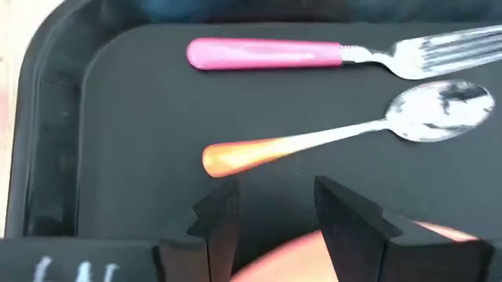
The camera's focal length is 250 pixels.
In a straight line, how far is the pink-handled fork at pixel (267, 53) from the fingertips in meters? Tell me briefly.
0.087 m in a straight line.
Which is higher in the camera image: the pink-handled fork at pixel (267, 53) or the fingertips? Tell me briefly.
The pink-handled fork at pixel (267, 53) is higher in the camera image.
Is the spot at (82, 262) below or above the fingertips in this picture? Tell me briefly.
In the picture, the spot at (82, 262) is below the fingertips.
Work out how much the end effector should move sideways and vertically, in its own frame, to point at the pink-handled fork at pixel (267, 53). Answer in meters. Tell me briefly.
Move the gripper 0.001 m left and 0.052 m up.
